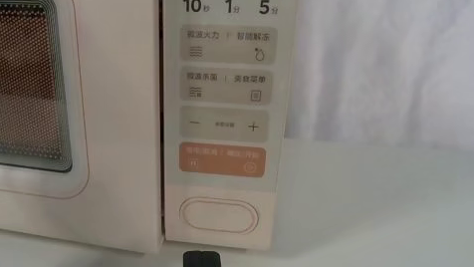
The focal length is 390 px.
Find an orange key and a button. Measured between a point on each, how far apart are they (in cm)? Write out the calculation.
Orange key: pixel (224, 158), depth ≈ 27.0 cm
Button: pixel (220, 216), depth ≈ 28.9 cm
Gap across the image ≈ 4.4 cm
Depth gap = 28.9 - 27.0 = 1.9 cm
Total distance = √(gap across the image² + depth gap²) = √(4.4² + 1.9²) = 4.8 cm
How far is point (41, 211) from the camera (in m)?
0.32
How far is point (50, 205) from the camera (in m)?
0.31
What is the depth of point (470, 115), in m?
0.53
